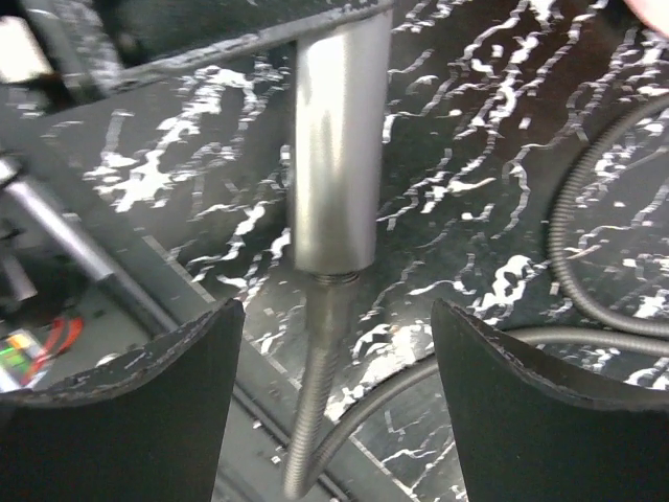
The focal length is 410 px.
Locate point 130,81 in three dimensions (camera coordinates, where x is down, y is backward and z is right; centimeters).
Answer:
(-3.6, -8.3, -4.3)

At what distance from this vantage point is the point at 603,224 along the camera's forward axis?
334mm

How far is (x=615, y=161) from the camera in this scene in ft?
1.114

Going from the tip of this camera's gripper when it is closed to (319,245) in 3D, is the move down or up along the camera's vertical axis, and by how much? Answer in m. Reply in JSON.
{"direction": "up", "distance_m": 0.023}

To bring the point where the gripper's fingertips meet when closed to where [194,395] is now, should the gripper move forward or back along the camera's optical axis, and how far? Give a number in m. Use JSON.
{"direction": "back", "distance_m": 0.047}

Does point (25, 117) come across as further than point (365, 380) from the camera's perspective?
Yes

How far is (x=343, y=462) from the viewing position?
12.79 inches

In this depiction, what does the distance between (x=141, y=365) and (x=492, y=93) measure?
355 mm

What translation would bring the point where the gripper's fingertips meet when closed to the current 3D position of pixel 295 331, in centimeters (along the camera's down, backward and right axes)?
(4.2, -18.5, -3.4)

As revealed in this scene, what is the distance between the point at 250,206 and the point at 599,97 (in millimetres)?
312

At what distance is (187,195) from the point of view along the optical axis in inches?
13.76

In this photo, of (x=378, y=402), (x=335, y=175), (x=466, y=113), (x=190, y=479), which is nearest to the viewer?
(x=190, y=479)

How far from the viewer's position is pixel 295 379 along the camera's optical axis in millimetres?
331

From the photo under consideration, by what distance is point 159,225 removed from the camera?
34.8 cm

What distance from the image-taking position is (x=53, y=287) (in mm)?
310

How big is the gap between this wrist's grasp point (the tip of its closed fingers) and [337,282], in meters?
0.010

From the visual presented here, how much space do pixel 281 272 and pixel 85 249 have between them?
0.559 feet

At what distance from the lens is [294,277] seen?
1.112 feet

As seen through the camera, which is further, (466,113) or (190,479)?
(466,113)

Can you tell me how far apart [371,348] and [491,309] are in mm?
102

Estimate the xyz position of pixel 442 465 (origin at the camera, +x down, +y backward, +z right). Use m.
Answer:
(0.165, -0.319, 0.082)

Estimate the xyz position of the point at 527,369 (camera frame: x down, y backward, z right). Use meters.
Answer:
(0.023, -0.082, 0.038)

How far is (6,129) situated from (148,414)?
0.412 meters

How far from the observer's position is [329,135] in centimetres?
12.5

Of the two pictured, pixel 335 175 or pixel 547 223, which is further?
pixel 547 223

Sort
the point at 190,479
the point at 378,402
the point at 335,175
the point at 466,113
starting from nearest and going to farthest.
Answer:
the point at 190,479
the point at 335,175
the point at 378,402
the point at 466,113

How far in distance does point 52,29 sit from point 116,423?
0.072 meters
